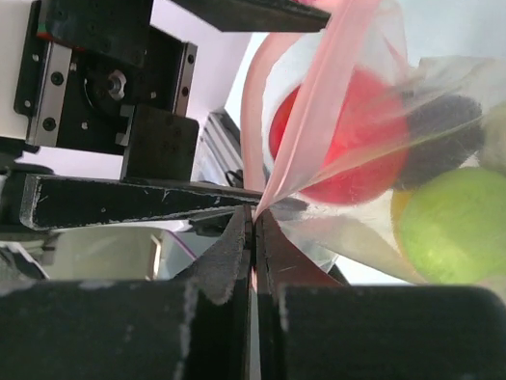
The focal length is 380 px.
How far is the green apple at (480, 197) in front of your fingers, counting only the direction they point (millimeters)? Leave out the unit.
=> 48
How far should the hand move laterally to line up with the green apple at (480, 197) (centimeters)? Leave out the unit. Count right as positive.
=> +14.3
